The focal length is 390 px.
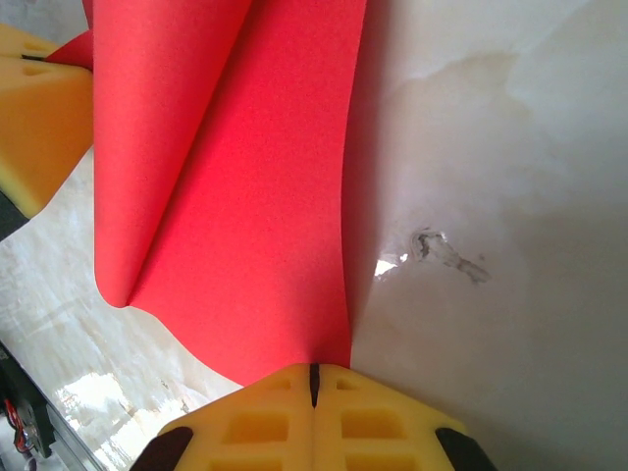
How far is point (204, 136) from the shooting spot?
0.298ft

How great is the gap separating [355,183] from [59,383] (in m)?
0.29

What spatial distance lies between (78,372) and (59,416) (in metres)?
0.11

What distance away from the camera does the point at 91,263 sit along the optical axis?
168mm

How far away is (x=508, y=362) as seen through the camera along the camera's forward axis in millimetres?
64

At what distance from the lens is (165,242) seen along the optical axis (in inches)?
4.55

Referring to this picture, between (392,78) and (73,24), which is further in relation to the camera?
(73,24)

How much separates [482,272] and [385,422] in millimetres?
33

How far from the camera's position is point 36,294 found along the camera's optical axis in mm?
242

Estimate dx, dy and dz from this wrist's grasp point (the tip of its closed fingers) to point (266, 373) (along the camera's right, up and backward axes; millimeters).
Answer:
(-14, -2, -13)

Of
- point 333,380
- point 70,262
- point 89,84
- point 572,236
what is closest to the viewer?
point 572,236

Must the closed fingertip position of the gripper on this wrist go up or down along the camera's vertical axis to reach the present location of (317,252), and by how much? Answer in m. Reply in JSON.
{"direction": "up", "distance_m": 0.033}

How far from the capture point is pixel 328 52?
0.07 metres

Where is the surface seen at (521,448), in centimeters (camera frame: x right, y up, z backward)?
(3.6, -3.6, -6.6)

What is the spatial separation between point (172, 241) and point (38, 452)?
1.299 feet

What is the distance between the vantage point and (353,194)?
0.07 meters

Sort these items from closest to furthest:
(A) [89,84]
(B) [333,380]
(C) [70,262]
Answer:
(B) [333,380] < (A) [89,84] < (C) [70,262]

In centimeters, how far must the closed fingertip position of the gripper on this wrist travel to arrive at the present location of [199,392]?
6.3

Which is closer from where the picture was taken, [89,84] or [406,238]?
[406,238]

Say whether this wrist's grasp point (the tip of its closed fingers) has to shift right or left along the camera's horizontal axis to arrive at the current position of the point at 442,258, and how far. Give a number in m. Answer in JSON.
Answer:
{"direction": "right", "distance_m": 0.021}

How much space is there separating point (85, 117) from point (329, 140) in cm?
7.6

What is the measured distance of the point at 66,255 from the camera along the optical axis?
7.32 inches

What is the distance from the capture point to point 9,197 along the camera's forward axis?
97mm

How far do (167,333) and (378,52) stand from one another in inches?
4.70

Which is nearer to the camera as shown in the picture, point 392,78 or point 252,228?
point 392,78

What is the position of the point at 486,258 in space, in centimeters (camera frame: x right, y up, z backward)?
(2.8, -0.3, -6.1)

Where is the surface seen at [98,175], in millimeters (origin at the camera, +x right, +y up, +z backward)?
(-55, 16, -97)
